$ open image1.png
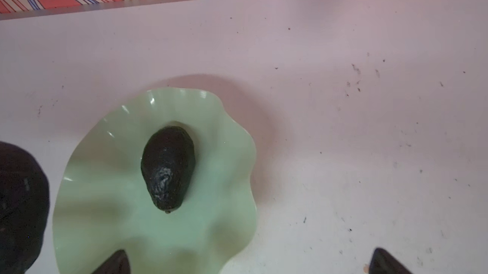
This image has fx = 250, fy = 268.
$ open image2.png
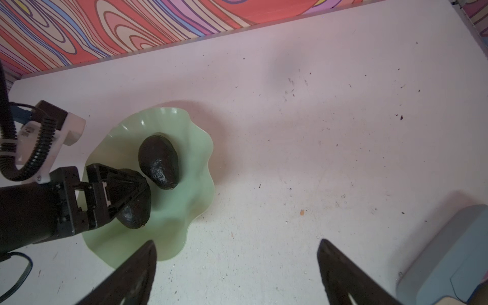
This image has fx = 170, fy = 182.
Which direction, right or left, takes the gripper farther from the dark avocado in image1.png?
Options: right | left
right
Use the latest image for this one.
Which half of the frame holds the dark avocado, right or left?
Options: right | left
left
